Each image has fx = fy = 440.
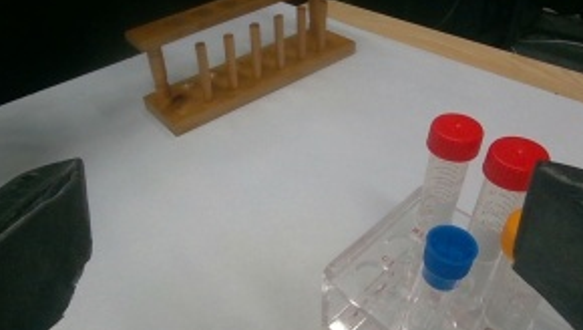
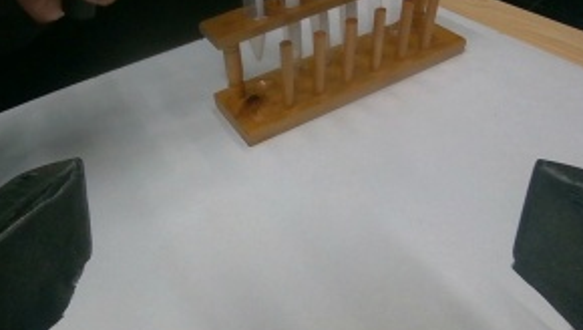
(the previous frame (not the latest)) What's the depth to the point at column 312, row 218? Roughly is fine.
Approximately 32 cm.
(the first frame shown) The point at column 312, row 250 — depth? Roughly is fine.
Approximately 30 cm.
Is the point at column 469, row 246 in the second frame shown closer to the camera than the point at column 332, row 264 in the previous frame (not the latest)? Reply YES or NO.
NO.
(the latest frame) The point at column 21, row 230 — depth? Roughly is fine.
Approximately 6 cm.
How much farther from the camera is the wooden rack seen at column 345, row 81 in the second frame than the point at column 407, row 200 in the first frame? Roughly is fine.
16 cm.
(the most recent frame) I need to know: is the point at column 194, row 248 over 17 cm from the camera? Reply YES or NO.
YES.
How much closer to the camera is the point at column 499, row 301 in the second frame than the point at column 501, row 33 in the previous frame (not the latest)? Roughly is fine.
139 cm.
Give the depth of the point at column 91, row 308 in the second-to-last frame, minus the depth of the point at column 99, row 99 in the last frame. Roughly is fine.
-15 cm.
